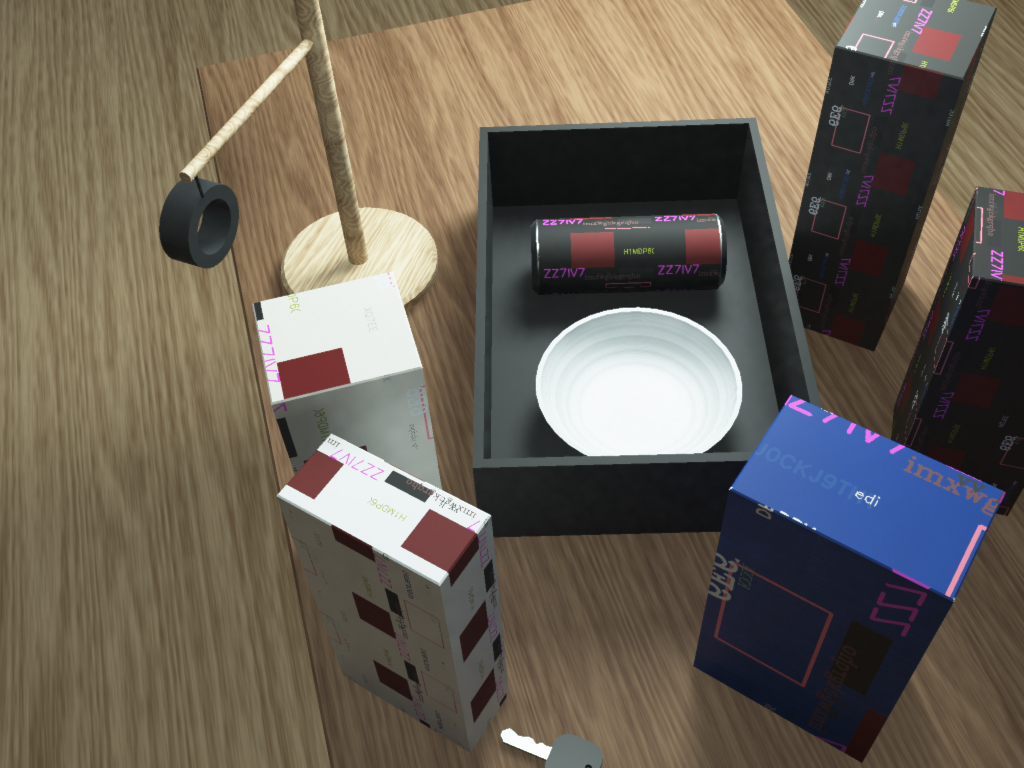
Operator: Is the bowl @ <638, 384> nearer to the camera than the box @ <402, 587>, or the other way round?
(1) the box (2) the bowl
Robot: (1)
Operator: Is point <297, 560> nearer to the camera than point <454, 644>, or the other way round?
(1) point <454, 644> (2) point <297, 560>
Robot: (1)
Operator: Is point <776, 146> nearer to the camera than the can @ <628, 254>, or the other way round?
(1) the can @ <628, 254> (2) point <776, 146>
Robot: (1)
